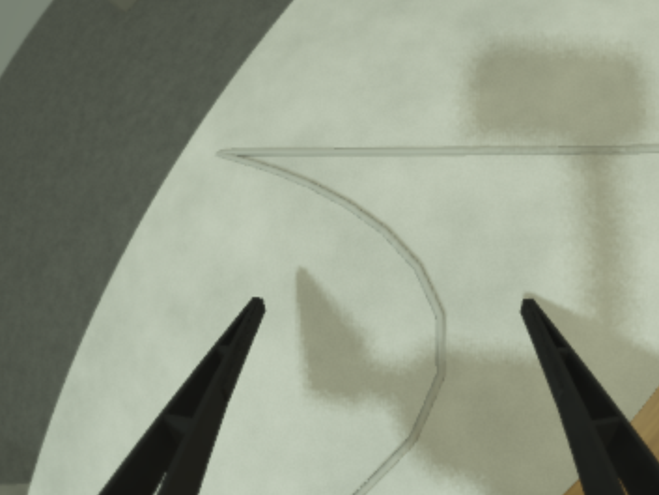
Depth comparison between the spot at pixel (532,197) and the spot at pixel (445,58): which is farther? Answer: The spot at pixel (445,58)
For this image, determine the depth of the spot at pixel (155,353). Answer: 199 mm
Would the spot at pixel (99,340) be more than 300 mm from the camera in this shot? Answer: No
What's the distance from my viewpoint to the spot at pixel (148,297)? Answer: 210 mm
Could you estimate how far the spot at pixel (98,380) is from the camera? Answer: 213 mm
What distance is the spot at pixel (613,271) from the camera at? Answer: 126 mm
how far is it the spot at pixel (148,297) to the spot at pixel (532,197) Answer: 187 mm
